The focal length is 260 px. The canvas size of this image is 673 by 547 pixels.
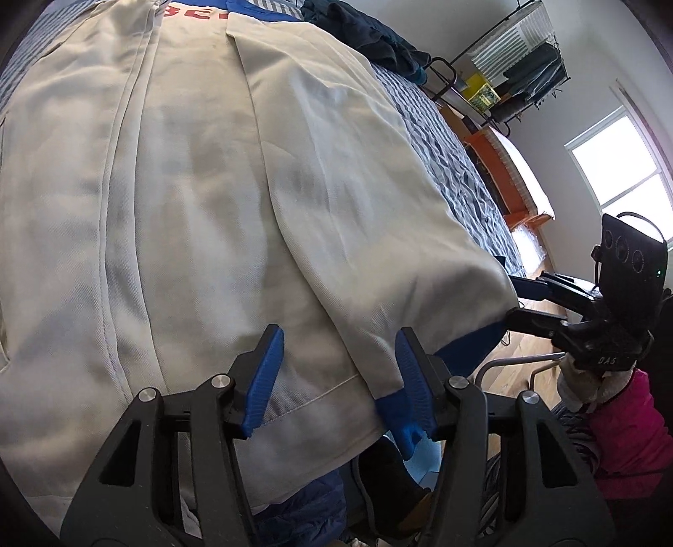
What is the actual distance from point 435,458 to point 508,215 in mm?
1712

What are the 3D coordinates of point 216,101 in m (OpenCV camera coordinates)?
(-0.094, -0.127, 0.152)

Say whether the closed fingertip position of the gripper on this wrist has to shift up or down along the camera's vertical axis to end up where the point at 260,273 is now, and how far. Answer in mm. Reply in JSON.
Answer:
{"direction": "up", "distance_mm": 31}

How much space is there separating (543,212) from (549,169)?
69.59 inches

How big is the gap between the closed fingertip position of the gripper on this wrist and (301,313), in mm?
25

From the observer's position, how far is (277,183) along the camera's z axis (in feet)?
0.509

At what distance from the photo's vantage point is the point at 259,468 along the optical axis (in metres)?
0.094

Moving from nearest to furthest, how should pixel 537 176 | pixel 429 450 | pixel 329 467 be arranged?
1. pixel 329 467
2. pixel 429 450
3. pixel 537 176

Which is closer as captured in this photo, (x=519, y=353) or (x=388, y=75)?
(x=388, y=75)

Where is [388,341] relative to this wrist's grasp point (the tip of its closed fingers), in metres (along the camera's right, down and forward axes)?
(0.029, 0.008, 0.011)

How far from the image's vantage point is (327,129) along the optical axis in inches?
7.51

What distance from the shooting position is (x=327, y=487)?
11.42 inches

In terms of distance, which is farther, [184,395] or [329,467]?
[329,467]

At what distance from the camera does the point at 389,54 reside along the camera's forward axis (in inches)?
15.50

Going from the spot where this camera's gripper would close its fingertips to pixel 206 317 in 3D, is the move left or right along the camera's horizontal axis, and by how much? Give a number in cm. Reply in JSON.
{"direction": "left", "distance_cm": 6.5}

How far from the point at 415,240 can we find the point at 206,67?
0.236 metres

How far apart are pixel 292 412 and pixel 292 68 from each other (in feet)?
0.852

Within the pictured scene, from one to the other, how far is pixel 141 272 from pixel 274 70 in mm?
198

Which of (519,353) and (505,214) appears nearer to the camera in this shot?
(519,353)

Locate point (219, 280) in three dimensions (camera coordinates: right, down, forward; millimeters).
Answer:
(-62, 7, 124)

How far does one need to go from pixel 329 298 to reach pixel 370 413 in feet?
0.247

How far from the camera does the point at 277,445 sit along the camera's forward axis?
10.4 centimetres

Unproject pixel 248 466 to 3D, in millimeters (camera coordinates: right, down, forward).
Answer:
(-43, 96, 91)

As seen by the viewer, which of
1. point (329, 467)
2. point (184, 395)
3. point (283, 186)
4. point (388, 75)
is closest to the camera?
point (184, 395)

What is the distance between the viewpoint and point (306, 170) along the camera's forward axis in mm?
165

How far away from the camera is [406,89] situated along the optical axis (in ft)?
1.383

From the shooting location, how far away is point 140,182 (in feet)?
0.341
